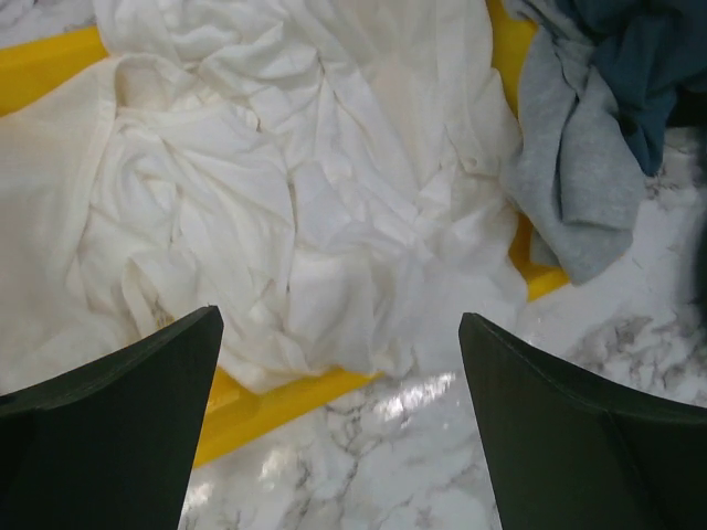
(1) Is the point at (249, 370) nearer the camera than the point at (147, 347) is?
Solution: no
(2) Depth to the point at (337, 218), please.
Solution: approx. 27.7 centimeters
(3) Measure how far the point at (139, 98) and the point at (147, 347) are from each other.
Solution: approx. 21.7 centimeters
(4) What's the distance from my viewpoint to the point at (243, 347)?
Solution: approx. 27.7 centimeters
